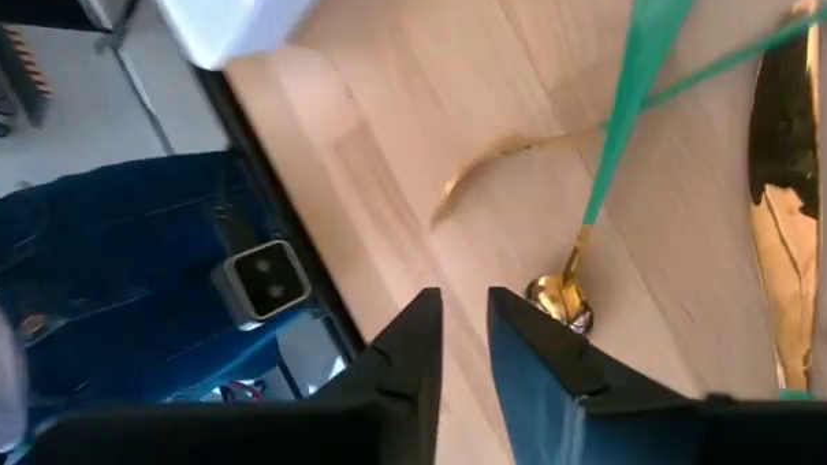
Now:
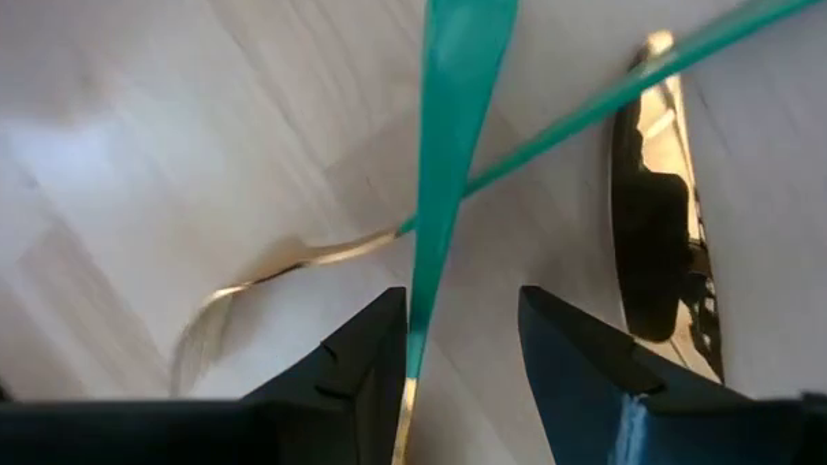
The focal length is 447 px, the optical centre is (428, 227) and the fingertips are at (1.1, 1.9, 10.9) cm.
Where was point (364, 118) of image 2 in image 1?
[580, 59]
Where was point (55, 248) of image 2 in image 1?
[357, 139]
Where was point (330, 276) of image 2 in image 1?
[539, 159]
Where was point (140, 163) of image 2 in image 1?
[423, 87]
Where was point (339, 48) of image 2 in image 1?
[571, 12]
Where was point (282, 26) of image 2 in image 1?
out of view
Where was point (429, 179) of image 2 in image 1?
[620, 96]
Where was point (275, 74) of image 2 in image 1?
[524, 28]
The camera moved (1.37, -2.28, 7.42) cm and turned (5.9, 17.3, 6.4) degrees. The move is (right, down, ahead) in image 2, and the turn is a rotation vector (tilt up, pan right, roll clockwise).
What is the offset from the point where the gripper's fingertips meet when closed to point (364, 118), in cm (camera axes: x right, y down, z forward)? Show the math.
Match in image 1: (580, 59)
Lens distortion: small
With the camera's turn undone = (580, 59) rotated by (-5.9, -17.3, -6.4) degrees = (422, 109)
Parallax in x = 422 - 364 = 58 px
Pixels from centre = 422 - 428 = -6 px
Depth = (focal length * move right - pixels from centre * move ahead) / parallax = (447 * 1.37 - (-6) * 7.42) / 58 = (612.39 - (-44.52)) / 58 = 656.91 / 58 = 11.3 cm
Right of the camera = (x - centre x) * depth / focal length = (364 - 428) * 11.3 / 447 = -1.6 cm
Down from the camera = (y - centre y) * depth / focal length = (118 - 227) * 11.3 / 447 = -2.8 cm
Offset = (right, down, depth) - fingertips = (-1.6, -2.8, 11.3) - (1.1, 1.9, 10.9) = (-2.7, -4.7, 0.4) cm
Between the fingers? no
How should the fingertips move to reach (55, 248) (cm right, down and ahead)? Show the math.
Match in image 1: (357, 139)
Lens distortion: small
With the camera's turn undone = (357, 139) rotated by (-5.9, -17.3, -6.4) degrees = (201, 197)
Parallax in x = 201 - 55 = 146 px
Pixels from centre = 201 - 428 = -227 px
Depth = (focal length * move right - pixels from centre * move ahead) / parallax = (447 * 1.37 - (-227) * 7.42) / 146 = (612.39 - (-1684.34)) / 146 = 2296.73 / 146 = 15.7 cm
Right of the camera ~ -13.3 cm
Down from the camera ~ 0.7 cm
Offset = (right, down, depth) - fingertips = (-13.3, 0.7, 15.7) - (1.1, 1.9, 10.9) = (-14.4, -1.2, 4.8) cm
Between the fingers? no
